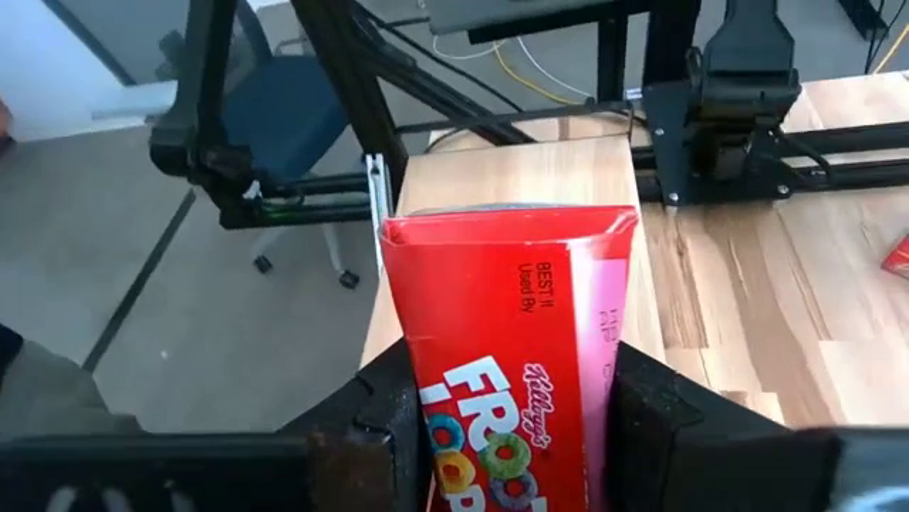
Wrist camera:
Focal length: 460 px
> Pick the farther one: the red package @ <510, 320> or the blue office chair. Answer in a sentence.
I think the blue office chair.
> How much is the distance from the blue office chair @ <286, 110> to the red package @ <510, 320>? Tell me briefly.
Best guess: 1.400 m.
